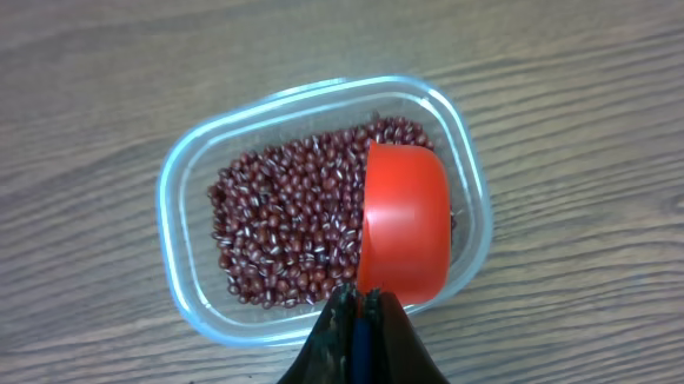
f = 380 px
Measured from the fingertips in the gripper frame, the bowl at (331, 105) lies 2.3 centimetres to the left, 1.9 centimetres up and 12.3 centimetres forward.
